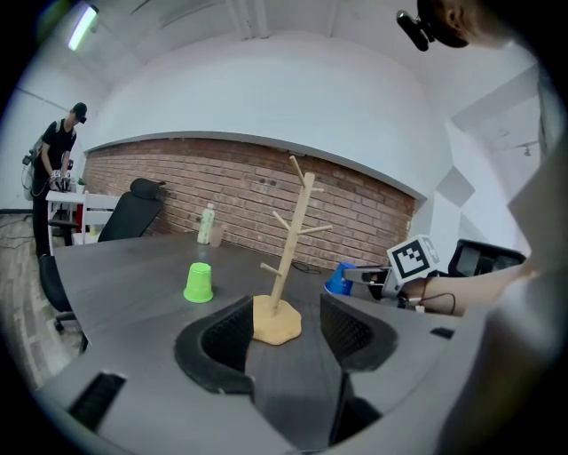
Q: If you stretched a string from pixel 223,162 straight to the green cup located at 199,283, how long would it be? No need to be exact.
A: 85 cm
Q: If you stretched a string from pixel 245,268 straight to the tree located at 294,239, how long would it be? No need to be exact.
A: 36 cm
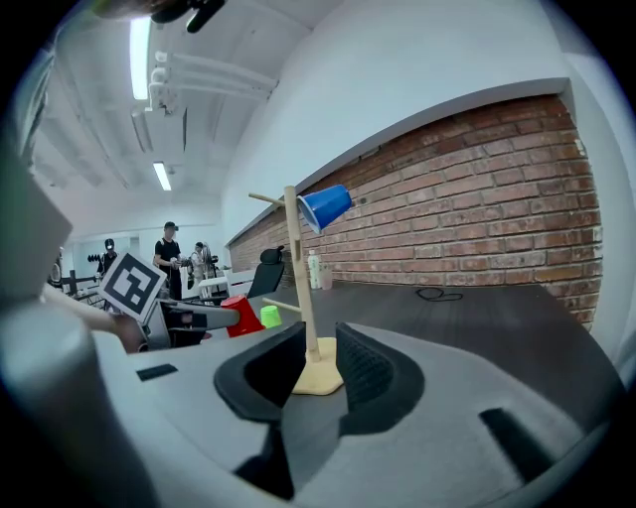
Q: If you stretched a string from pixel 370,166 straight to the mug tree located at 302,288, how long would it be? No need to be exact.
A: 74 cm
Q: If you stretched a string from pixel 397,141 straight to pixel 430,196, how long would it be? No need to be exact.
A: 31 cm
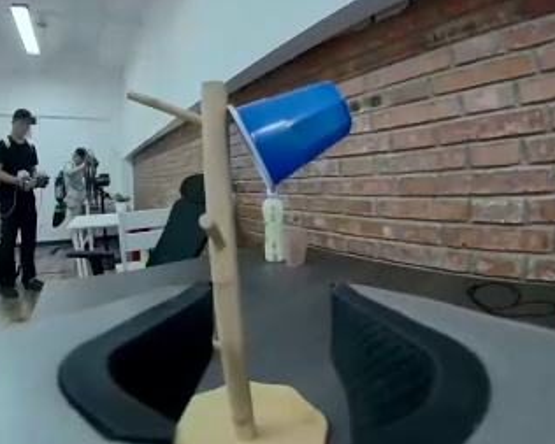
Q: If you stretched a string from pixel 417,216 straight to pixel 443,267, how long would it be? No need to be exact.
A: 14 cm
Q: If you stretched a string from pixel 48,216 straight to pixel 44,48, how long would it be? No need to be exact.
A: 278 cm
